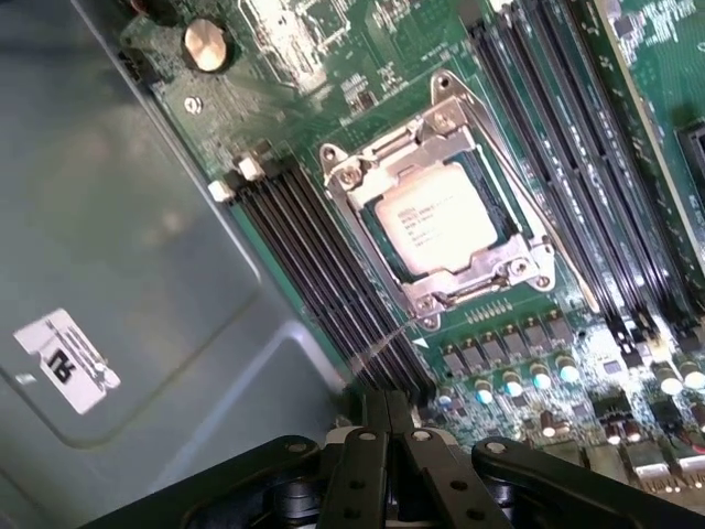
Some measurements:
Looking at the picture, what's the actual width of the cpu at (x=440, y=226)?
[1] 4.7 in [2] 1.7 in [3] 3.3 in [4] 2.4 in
2
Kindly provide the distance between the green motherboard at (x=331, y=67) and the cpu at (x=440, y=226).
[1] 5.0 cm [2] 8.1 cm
2
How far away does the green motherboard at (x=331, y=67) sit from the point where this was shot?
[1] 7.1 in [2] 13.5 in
1
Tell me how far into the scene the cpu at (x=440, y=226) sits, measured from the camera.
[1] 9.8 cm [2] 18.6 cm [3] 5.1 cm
2
